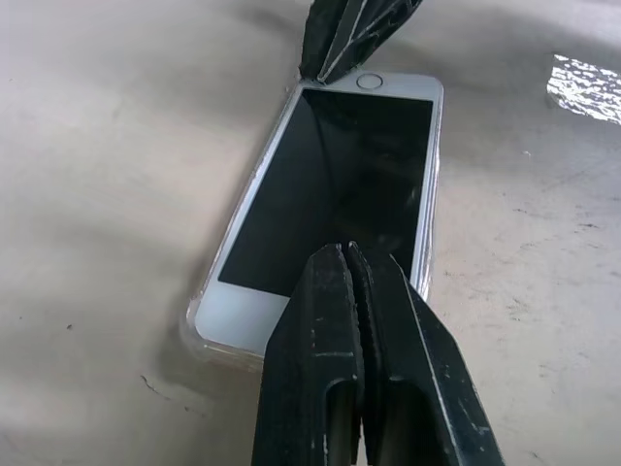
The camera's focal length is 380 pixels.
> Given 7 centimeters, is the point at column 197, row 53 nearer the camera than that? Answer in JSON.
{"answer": false}
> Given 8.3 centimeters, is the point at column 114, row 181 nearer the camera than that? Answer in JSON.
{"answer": false}
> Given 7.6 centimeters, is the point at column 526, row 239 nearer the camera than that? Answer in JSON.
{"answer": false}
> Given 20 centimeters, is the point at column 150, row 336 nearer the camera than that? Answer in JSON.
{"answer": true}
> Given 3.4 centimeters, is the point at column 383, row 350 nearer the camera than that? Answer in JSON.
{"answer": false}
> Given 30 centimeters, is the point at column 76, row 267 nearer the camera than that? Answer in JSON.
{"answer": true}
